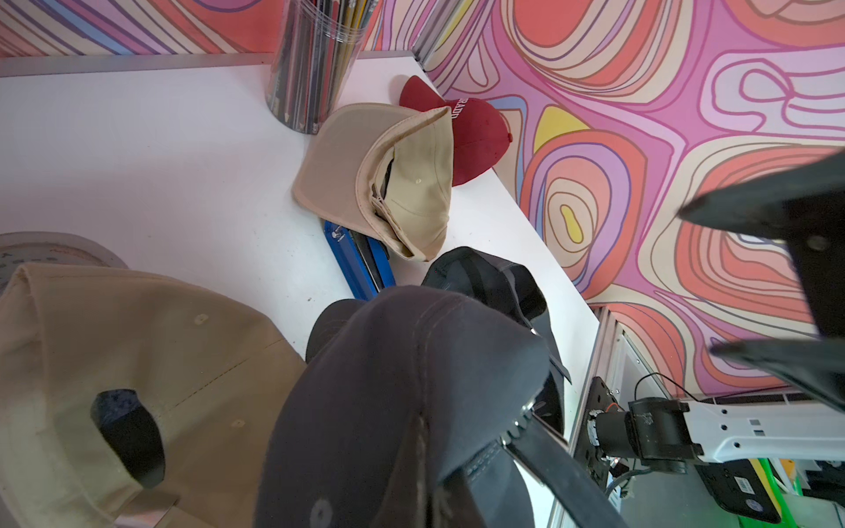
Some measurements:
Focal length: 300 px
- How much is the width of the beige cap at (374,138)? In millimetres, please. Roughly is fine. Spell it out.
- Two hundred twenty-one millimetres
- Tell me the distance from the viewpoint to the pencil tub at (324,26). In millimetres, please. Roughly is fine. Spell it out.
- Three hundred millimetres
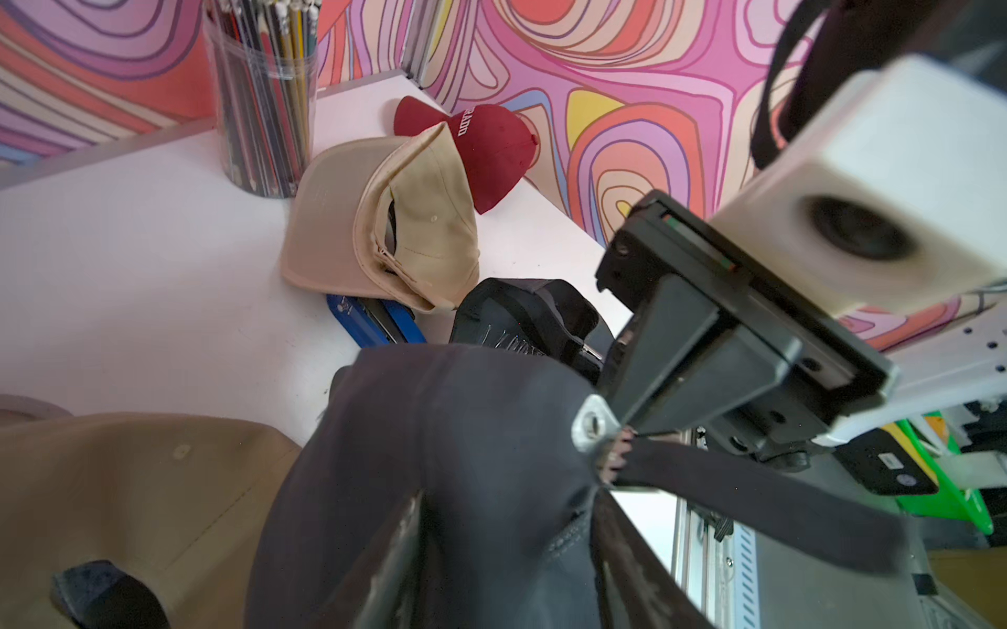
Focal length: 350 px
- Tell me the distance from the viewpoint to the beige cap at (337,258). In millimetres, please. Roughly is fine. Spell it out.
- Three hundred fifty-five millimetres
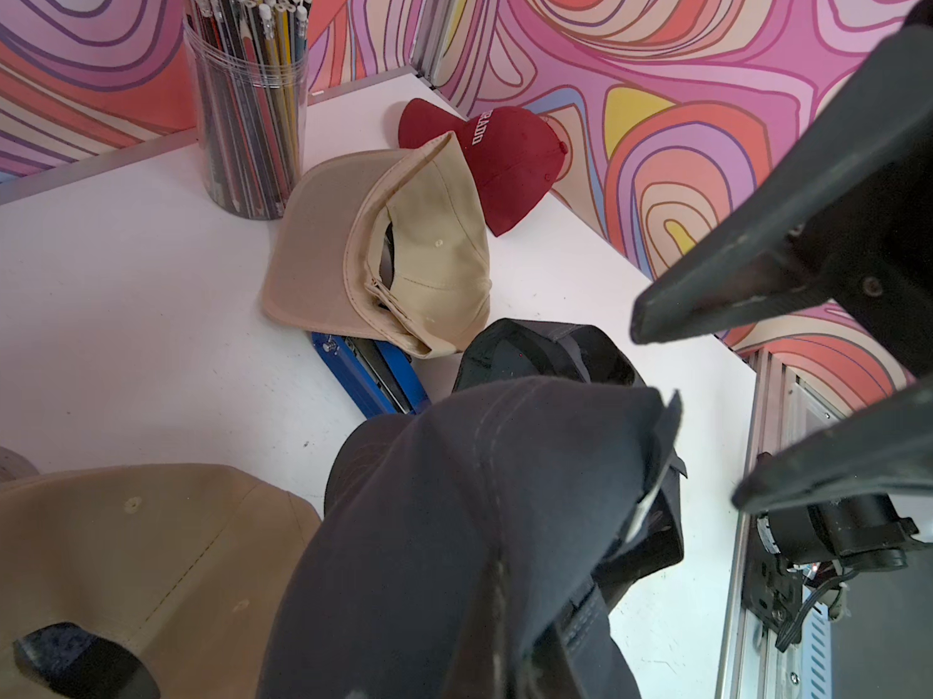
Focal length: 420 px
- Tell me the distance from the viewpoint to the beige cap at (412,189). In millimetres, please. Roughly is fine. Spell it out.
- Four hundred millimetres
